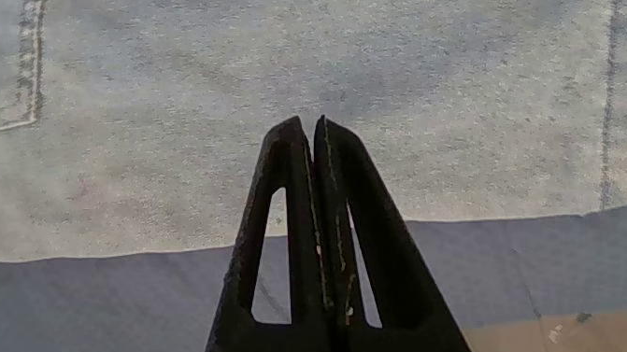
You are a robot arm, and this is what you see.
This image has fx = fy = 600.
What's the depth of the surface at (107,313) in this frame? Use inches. Around 14.2 inches
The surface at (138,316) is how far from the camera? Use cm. Around 36.1 centimeters
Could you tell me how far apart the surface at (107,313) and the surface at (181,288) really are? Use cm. Around 5.5 centimeters
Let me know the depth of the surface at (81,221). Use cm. Around 32.4 centimeters
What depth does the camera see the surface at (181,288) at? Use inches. Around 13.6 inches
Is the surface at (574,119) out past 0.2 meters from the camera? Yes
